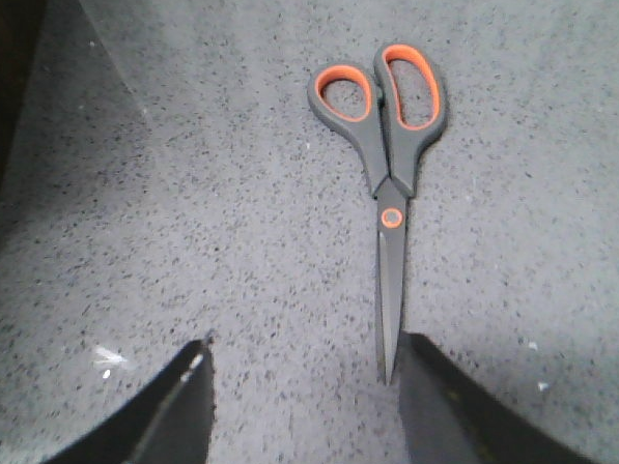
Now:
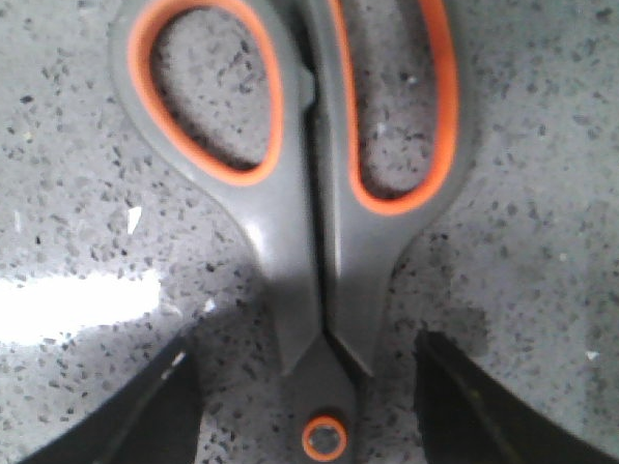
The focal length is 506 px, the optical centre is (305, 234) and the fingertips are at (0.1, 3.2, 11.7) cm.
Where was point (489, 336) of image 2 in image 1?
[469, 190]
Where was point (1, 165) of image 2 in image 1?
[259, 129]
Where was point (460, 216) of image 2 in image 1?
[448, 143]
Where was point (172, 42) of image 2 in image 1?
[327, 90]
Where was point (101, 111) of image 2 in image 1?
[299, 111]
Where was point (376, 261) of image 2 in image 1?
[410, 148]
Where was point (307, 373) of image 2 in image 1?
[382, 191]
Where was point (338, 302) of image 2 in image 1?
[395, 161]
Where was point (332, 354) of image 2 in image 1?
[392, 184]
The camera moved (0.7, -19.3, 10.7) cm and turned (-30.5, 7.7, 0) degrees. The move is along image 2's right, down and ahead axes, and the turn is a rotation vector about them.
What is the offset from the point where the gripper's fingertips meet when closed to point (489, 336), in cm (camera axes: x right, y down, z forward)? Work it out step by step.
In image 1: (469, 190)
Lens distortion: small
Without the rotation = (469, 190) rotated by (30.5, -7.7, 0) degrees = (422, -118)
Shift in y = -118 - 336 = -454 px
Pixels from centre = -118 - 234 = -352 px
Depth = (focal length * move down - pixels from centre * move ahead) / shift = (506 * (-19.3) - (-352) * 10.7) / (-454) = (-9765.8 - (-3766.4)) / (-454) = -5999.4 / (-454) = 13.2 cm
Right of the camera = (x - centre x) * depth / focal length = (489 - 305) * 13.2 / 506 = 4.8 cm
Down from the camera = (y - centre y) * depth / focal length = (336 - 234) * 13.2 / 506 = 2.7 cm
Offset = (right, down, depth) - fingertips = (4.8, 2.7, 13.2) - (0.1, 3.2, 11.7) = (4.7, -0.5, 1.5) cm
Between the fingers? no
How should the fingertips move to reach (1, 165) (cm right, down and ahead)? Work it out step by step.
In image 1: (259, 129)
Lens distortion: small
Without the rotation = (259, 129) rotated by (30.5, -7.7, 0) degrees = (160, -234)
Shift in y = -234 - 165 = -399 px
Pixels from centre = -234 - 234 = -468 px
Depth = (focal length * move down - pixels from centre * move ahead) / shift = (506 * (-19.3) - (-468) * 10.7) / (-399) = (-9765.8 - (-5007.6)) / (-399) = -4758.2 / (-399) = 11.9 cm
Right of the camera = (x - centre x) * depth / focal length = (1 - 305) * 11.9 / 506 = -7.1 cm
Down from the camera = (y - centre y) * depth / focal length = (165 - 234) * 11.9 / 506 = -1.6 cm
Offset = (right, down, depth) - fingertips = (-7.1, -1.6, 11.9) - (0.1, 3.2, 11.7) = (-7.2, -4.8, 0.2) cm
Between the fingers? no
